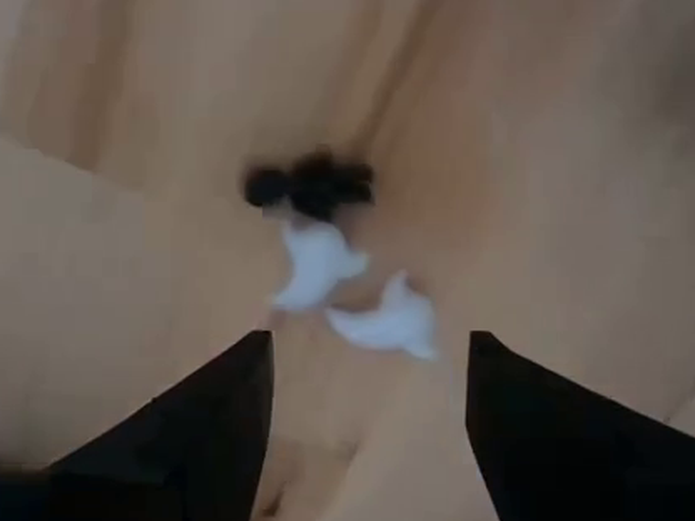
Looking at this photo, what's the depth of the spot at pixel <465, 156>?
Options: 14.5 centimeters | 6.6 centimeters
14.5 centimeters
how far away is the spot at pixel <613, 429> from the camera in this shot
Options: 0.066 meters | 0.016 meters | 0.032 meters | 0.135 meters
0.066 meters
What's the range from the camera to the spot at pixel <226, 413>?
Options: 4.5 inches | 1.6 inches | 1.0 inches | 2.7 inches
2.7 inches
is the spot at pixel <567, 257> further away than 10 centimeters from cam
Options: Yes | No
Yes
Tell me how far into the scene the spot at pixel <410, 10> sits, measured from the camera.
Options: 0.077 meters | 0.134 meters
0.134 meters
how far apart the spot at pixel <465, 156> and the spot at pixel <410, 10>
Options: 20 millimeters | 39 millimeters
39 millimeters
